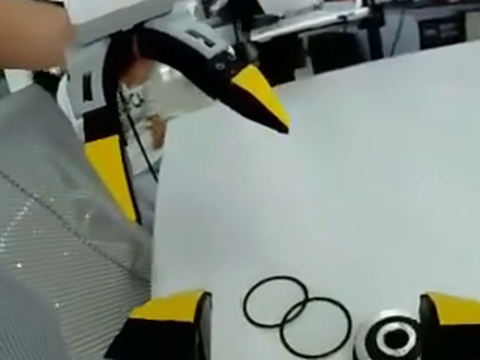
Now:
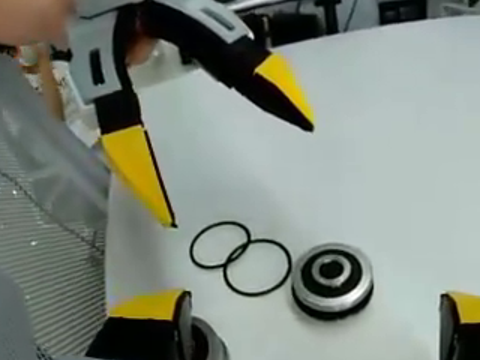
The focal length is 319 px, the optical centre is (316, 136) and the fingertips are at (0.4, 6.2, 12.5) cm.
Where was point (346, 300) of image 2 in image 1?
out of view
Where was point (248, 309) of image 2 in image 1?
out of view
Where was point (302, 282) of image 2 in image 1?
[365, 349]
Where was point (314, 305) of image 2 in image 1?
out of view
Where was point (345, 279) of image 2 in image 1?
[410, 349]
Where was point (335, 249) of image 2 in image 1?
[400, 316]
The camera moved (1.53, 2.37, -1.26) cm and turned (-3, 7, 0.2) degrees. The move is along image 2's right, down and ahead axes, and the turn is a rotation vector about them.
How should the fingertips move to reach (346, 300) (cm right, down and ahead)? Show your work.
Match in image 1: out of view, so can't triangulate
Depth ~ 13.7 cm
Right of the camera ~ 1.4 cm
Down from the camera ~ 7.8 cm
Offset = (right, down, depth) - fingertips = (1.4, 7.8, 13.7) - (0.4, 6.2, 12.5) = (1.0, 1.6, 1.2) cm
Between the fingers? maybe
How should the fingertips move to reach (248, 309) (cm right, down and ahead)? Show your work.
Match in image 1: out of view, so can't triangulate
Depth ~ 15.0 cm
Right of the camera ~ -3.7 cm
Down from the camera ~ 9.3 cm
Offset = (right, down, depth) - fingertips = (-3.7, 9.3, 15.0) - (0.4, 6.2, 12.5) = (-4.1, 3.1, 2.5) cm
Between the fingers? no
